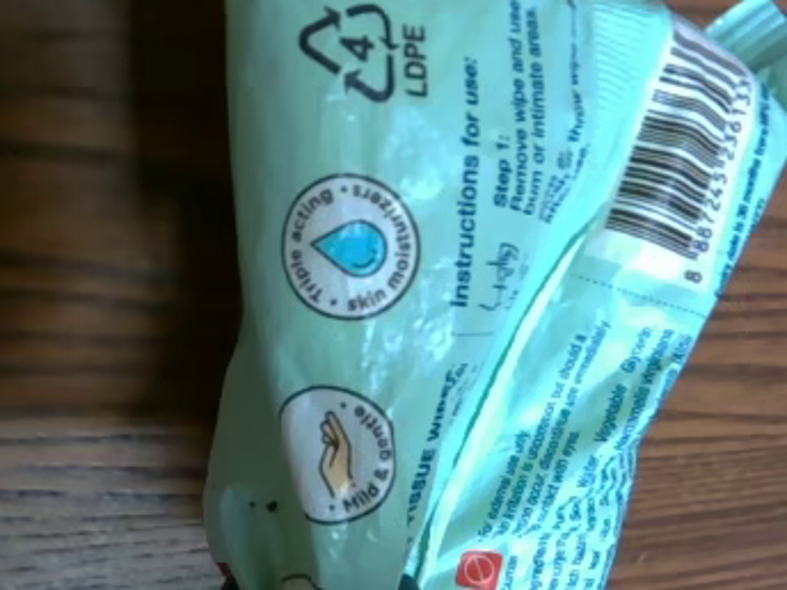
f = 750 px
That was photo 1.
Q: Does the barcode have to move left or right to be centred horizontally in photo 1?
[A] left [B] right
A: [A] left
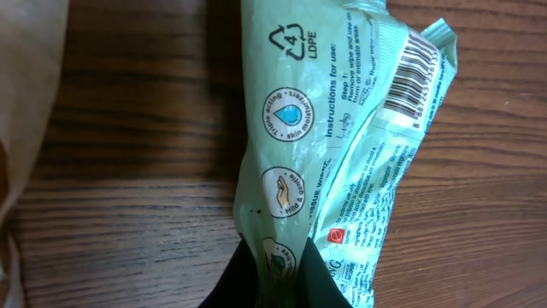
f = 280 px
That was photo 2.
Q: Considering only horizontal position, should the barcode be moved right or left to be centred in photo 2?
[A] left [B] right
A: [A] left
